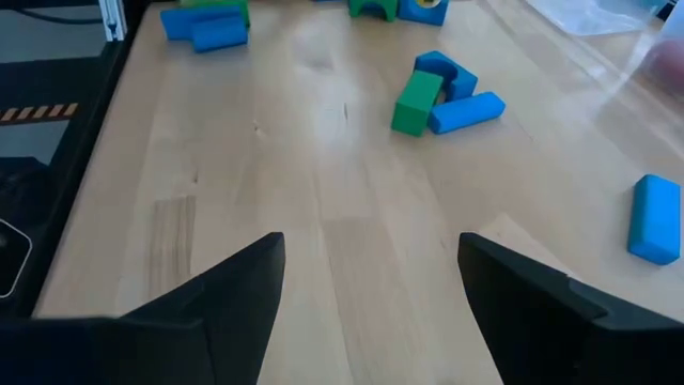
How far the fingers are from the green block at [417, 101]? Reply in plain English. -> 230 mm, roughly.
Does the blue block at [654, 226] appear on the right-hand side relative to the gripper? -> Yes.
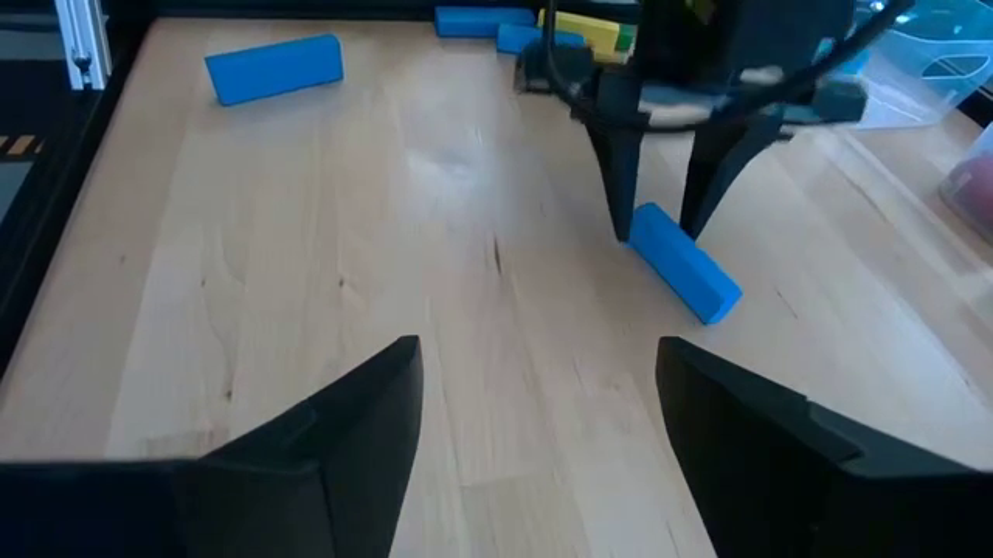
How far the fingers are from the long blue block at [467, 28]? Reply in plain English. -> 411 mm, roughly.
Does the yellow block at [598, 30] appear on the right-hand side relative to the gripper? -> Yes.
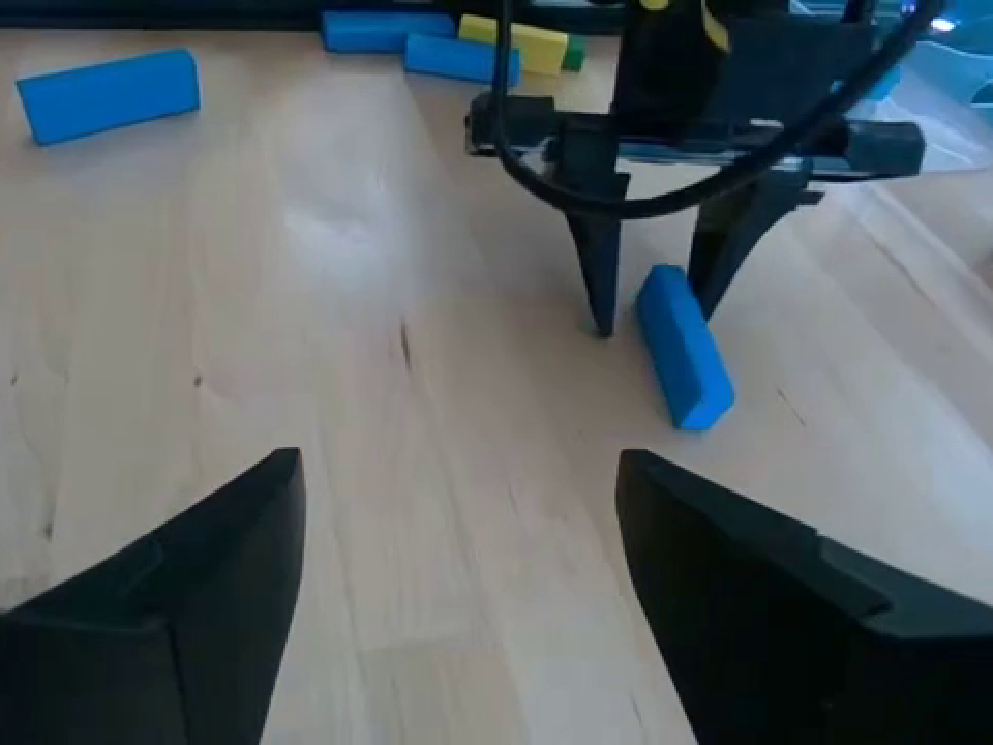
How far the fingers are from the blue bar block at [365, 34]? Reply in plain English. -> 411 mm, roughly.
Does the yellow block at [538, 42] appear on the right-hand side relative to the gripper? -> Yes.
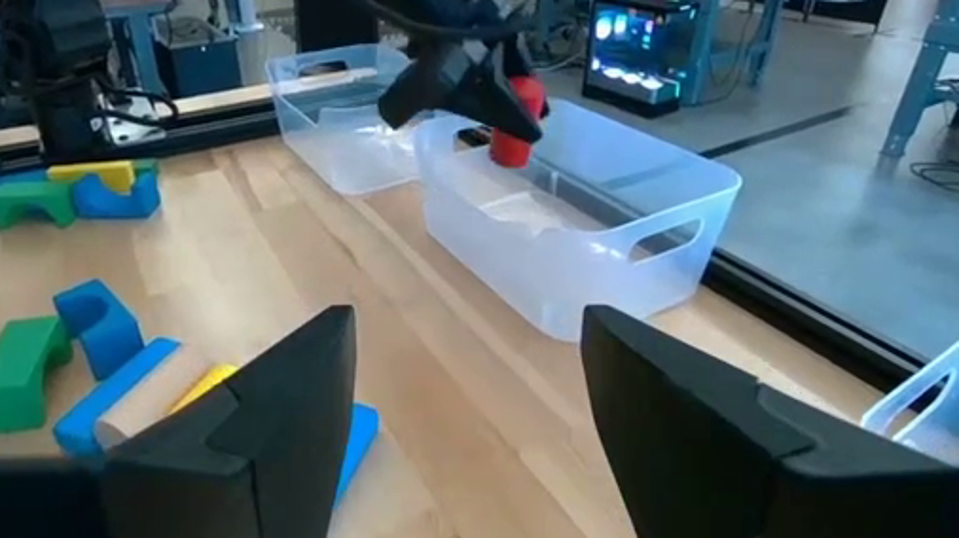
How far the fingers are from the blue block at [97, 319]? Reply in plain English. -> 325 mm, roughly.
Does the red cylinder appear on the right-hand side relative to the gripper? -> Yes.
